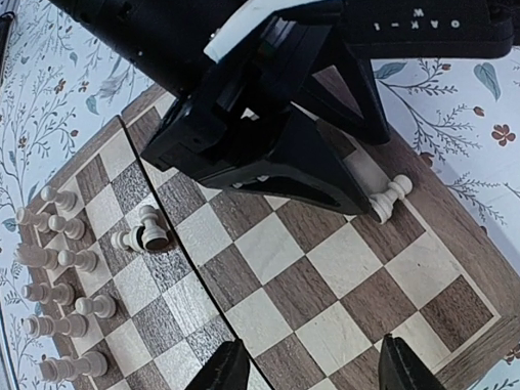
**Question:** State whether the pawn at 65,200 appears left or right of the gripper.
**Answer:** left

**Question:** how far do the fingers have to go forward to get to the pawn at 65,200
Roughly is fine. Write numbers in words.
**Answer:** five inches

